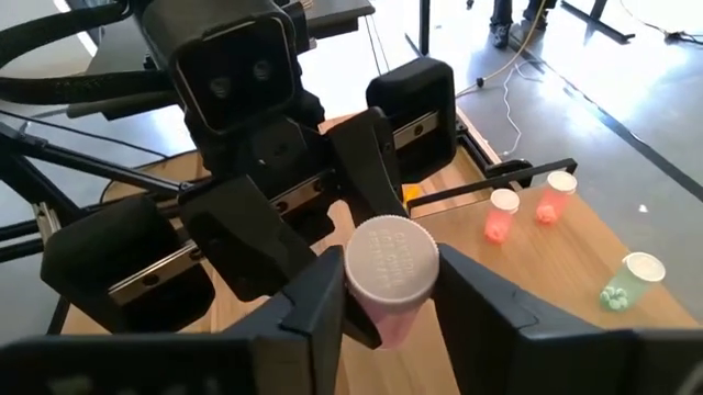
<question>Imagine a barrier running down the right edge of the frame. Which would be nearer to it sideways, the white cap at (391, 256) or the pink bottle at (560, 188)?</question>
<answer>The pink bottle</answer>
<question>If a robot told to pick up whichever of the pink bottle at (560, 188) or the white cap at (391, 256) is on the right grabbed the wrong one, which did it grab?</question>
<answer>The white cap</answer>
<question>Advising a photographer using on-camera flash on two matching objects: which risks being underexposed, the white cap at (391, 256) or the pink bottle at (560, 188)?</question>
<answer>The pink bottle</answer>
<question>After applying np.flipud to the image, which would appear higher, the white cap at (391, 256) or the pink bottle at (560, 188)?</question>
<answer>The white cap</answer>
